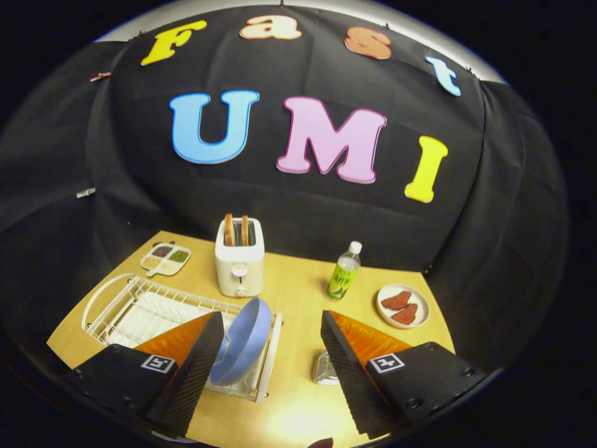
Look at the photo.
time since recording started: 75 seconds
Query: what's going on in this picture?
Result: a gripper with two black and orange fingers is over a wooden table with a white toaster, a dish rack, a green-labelled bottle and a plate of food, with colorful letters on a black cloth behind.
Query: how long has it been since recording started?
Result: 75 seconds
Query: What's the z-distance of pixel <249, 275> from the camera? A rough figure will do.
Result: 0.46 metres
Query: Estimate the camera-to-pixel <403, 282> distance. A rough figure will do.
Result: 0.66 metres
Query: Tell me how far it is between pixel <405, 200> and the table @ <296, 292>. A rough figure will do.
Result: 0.57 metres
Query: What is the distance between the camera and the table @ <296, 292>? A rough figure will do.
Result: 0.55 metres
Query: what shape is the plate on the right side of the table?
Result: round
